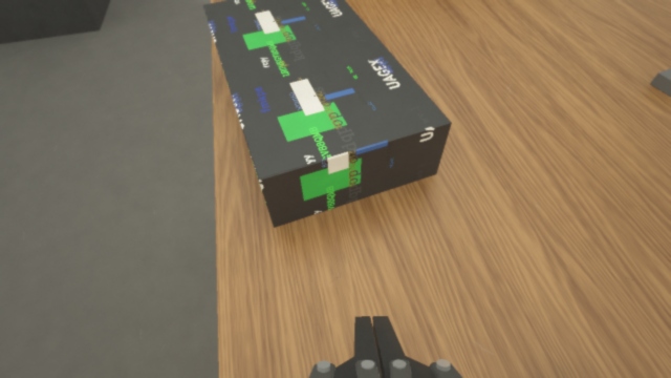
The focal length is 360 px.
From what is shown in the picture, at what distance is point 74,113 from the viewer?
1404 millimetres

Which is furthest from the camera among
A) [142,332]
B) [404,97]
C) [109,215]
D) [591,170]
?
[109,215]

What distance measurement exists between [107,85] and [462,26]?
62.78 inches

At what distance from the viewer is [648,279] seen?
0.21 meters

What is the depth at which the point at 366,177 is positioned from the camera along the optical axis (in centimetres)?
23.3

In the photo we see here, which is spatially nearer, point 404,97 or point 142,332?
point 404,97

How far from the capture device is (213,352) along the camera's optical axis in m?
0.85

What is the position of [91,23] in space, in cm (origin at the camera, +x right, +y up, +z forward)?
(-120.0, 81.3, 176.5)

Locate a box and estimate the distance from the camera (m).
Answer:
(322,104), 0.235 m

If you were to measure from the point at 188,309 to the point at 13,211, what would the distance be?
70.6 centimetres

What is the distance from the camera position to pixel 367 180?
23.5cm

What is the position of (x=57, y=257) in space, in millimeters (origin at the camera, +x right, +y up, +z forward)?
(-788, -194, 1015)

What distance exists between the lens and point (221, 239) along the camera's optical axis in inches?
9.20

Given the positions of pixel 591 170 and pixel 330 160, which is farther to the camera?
pixel 591 170

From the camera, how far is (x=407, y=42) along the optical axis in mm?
372

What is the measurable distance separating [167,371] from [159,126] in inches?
34.50

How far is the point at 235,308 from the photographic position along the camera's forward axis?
0.21 meters

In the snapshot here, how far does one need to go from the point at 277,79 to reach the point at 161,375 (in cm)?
83.6
